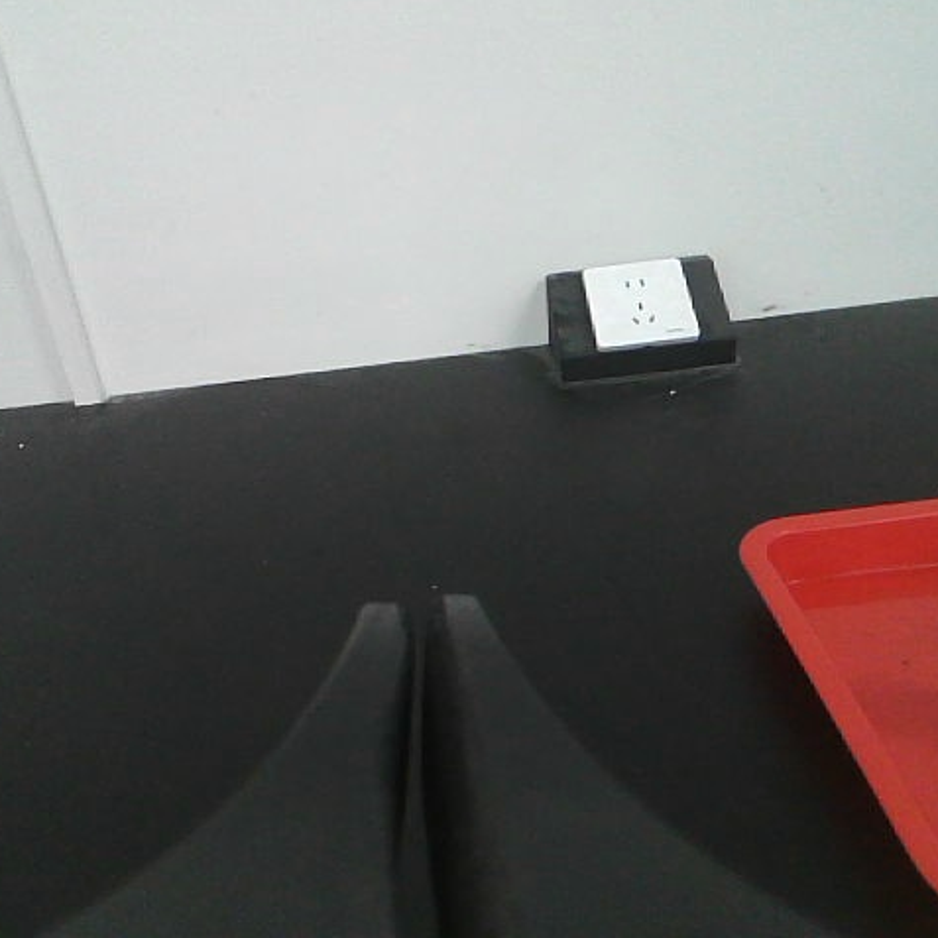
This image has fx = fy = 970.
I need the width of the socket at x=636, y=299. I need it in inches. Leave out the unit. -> 3.4
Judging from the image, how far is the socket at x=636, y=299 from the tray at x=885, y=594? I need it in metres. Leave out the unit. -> 0.367
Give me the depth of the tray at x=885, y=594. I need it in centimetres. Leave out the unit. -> 53.1
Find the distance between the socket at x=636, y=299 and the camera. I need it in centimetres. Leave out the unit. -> 83.2
